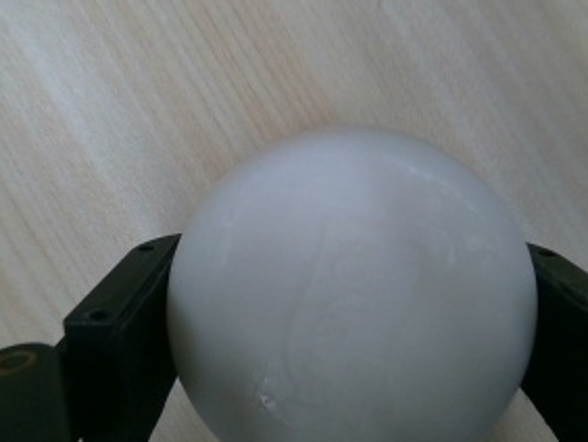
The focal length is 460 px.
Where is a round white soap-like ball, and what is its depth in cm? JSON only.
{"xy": [353, 288], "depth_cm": 6.8}
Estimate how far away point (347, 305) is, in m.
0.07
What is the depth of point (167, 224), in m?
0.11
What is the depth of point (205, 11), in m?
0.11
